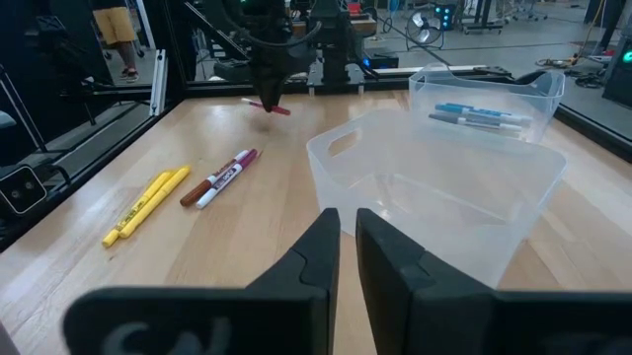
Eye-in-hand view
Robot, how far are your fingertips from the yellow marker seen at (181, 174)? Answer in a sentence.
The yellow marker seen at (181, 174) is located 0.37 meters from the end effector's fingertips.
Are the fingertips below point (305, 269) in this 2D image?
No.
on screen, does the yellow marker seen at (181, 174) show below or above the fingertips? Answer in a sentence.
The yellow marker seen at (181, 174) appears above the fingertips in the image.
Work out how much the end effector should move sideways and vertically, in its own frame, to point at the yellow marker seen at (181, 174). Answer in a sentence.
Move the gripper 0.19 meters to the left and 0.09 meters down.
